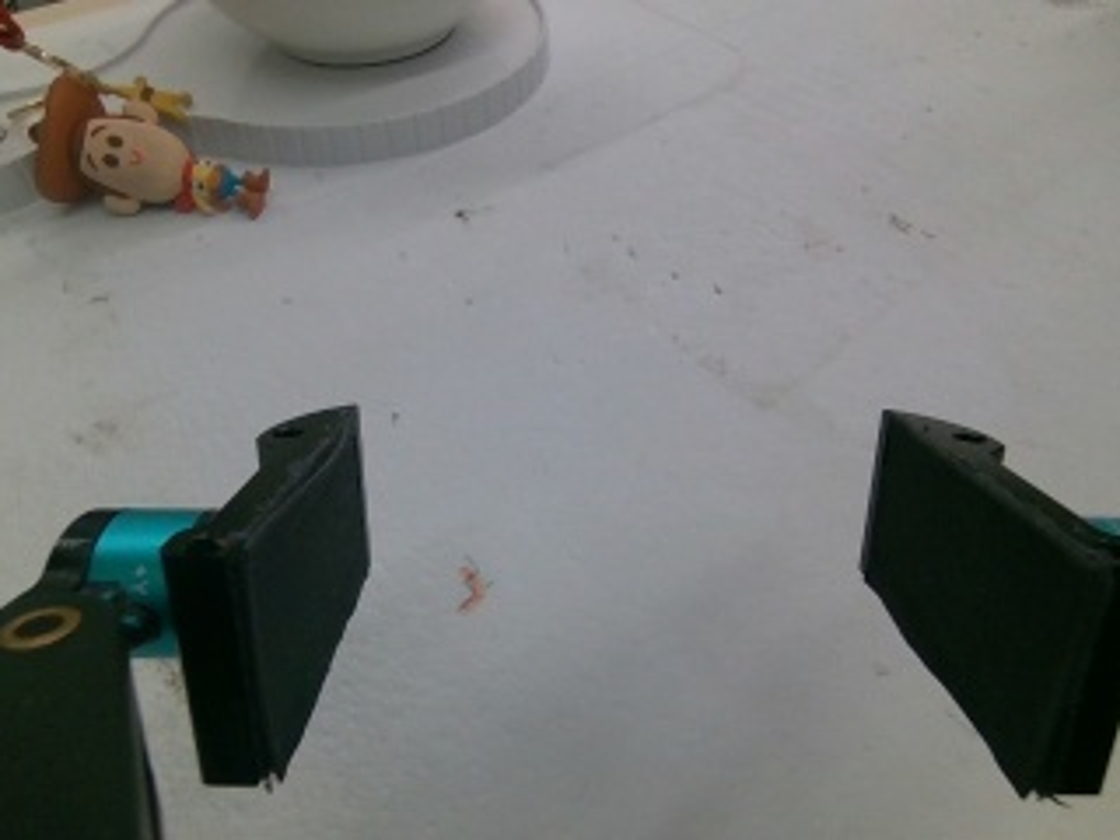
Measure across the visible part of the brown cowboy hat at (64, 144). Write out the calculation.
Physical span ≈ 4.0 cm
Edges: (57, 201), (73, 80)
Span in the image = √((73 − 57)² + (201 − 80)²) = 122 px
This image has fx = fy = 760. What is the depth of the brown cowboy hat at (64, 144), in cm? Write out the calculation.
Distance = focal length × physical span / span in the image = 760 × 4.0 / 122 = 24.9 cm
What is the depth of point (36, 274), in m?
0.24
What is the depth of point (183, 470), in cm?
18.9
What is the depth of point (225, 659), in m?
0.07
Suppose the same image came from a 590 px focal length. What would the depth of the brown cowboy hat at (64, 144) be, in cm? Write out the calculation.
Distance = focal length × physical span / span in the image = 590 × 4.0 / 122 = 19.3 cm
